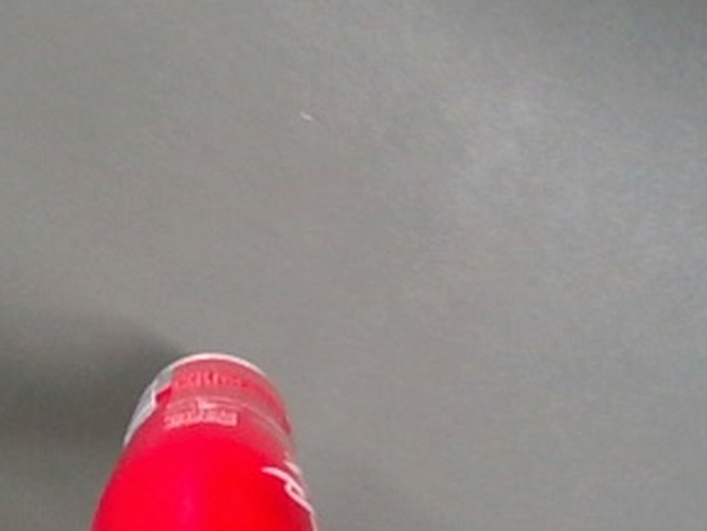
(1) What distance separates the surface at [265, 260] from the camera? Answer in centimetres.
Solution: Maybe 35.2 cm.
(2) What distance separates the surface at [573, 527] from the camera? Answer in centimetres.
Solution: Maybe 38.0 cm.
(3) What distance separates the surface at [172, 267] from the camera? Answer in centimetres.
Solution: Maybe 34.8 cm.
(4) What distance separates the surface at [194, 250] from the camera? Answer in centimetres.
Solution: Maybe 34.8 cm.
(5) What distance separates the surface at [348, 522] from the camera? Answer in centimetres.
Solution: Maybe 36.6 cm.
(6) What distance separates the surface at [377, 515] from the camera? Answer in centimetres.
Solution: Maybe 36.8 cm.
